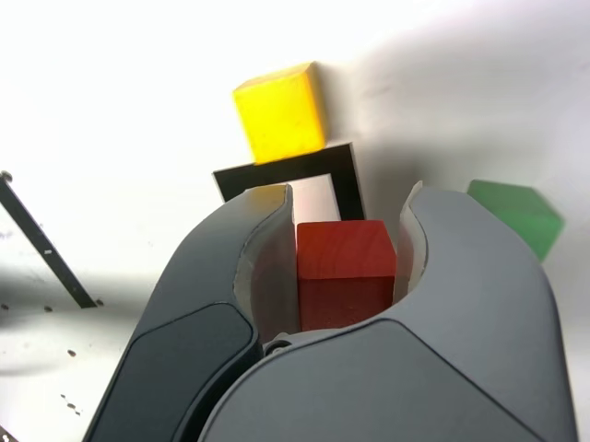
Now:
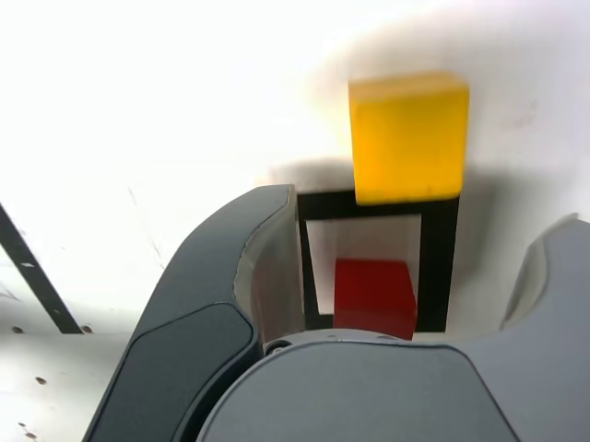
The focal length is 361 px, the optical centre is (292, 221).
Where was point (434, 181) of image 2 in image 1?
[303, 142]
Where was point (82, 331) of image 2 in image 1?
[96, 305]
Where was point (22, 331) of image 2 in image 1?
[52, 310]
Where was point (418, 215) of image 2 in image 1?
[328, 175]
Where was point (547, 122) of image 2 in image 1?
[399, 90]
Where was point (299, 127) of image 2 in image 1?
[222, 118]
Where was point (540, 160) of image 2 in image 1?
[404, 119]
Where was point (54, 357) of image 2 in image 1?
[79, 331]
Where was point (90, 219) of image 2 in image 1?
[88, 209]
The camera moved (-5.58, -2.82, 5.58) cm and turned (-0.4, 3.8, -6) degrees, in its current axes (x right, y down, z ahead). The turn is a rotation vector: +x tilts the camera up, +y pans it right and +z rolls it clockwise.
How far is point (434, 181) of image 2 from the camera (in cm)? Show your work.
In image 1: (303, 142)
Lens distortion: small
Without the rotation = (303, 142) rotated by (0.4, -3.8, 6) degrees = (287, 140)
Disparity in x = 287 - 434 = -147 px
Pixels from centre = 287 - 292 = -5 px
Depth = (focal length × move right - pixels from centre × move ahead) / disparity = (361 × (-5.58) - (-5) × 5.58) / (-147) = (-2014.38 - (-27.9)) / (-147) = -1986.48 / (-147) = 13.5 cm
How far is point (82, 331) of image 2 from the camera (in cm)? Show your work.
In image 1: (96, 305)
Lens distortion: small
Without the rotation = (96, 305) rotated by (0.4, -3.8, 6) degrees = (56, 283)
Disparity in y = 283 - 331 = -48 px
Pixels from centre = 283 - 221 = 62 px
Depth = (focal length × move down - pixels from centre × move ahead) / disparity = (361 × (-2.82) - 62 × 5.58) / (-48) = (-1018.02 - 345.96) / (-48) = -1363.98 / (-48) = 28.4 cm
